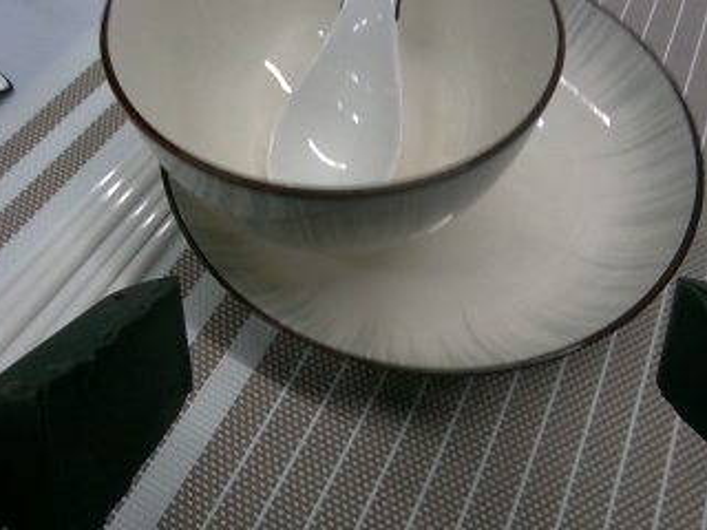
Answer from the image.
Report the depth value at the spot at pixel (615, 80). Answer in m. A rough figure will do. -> 0.18 metres.
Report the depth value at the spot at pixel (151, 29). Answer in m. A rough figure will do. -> 0.13 metres.
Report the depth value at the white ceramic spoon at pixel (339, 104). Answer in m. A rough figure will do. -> 0.16 metres.
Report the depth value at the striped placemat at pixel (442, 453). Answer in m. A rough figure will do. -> 0.14 metres.
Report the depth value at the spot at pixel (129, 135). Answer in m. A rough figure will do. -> 0.20 metres.
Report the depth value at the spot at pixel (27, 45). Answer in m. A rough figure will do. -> 0.22 metres.
